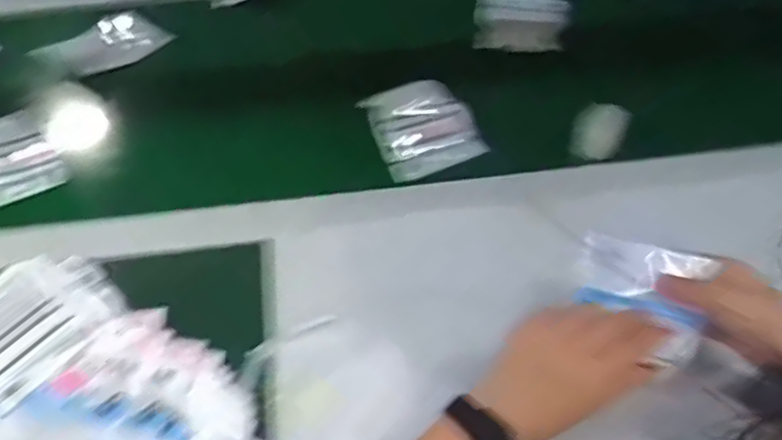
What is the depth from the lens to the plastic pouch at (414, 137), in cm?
78.1
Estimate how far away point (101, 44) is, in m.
0.921
